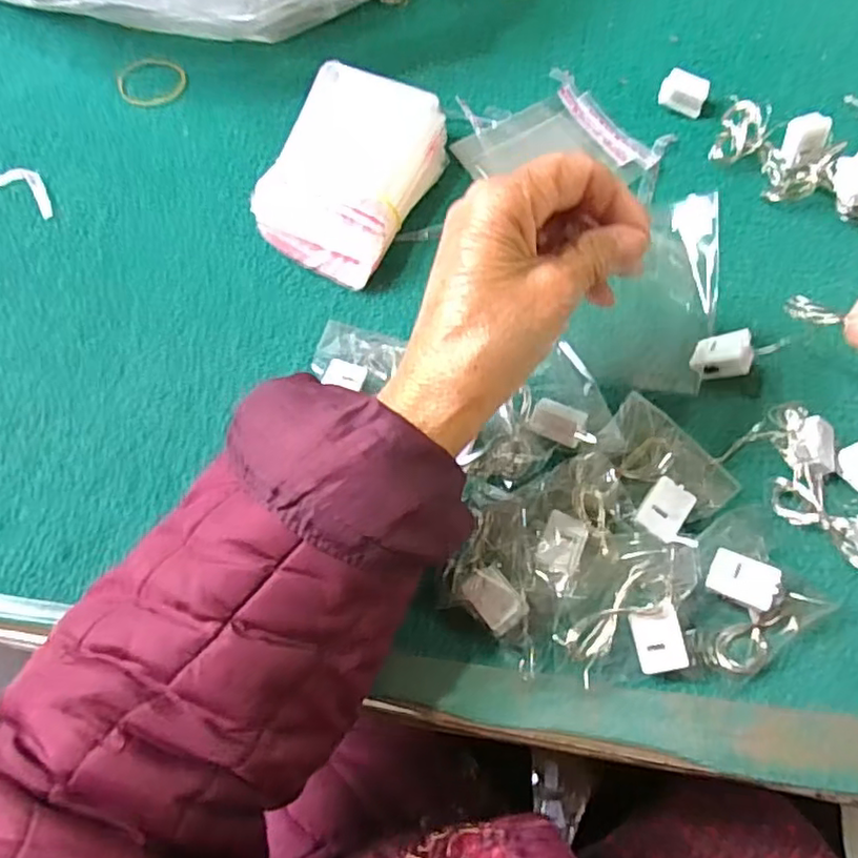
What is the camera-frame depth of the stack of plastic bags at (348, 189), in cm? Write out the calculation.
Edge pixels: (406, 84), (304, 268)
True size parallel to the image plane ≈ 12.2 cm
Size in the image = √((406 − 304)² + (268 − 84)²) = 210 px
Focal length ≈ 650 px
Distance from the camera = focal length × true size ÷ size in the image = 650 × 12.2 ÷ 210 = 37.8 cm
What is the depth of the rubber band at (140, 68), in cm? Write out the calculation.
Edge pixels: (115, 83), (188, 83)
True size parallel to the image plane ≈ 4.8 cm
Size in the image = 188 − 115 = 73 px
Distance from the camera = focal length × true size ÷ size in the image = 650 × 4.8 ÷ 73 = 42.7 cm
